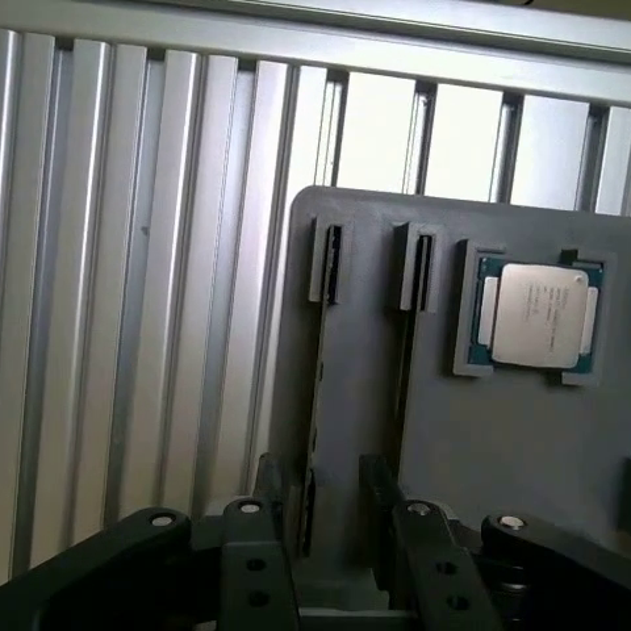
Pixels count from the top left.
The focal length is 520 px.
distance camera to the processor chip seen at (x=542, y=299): 21.4 cm
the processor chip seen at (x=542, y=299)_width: 3.8 cm
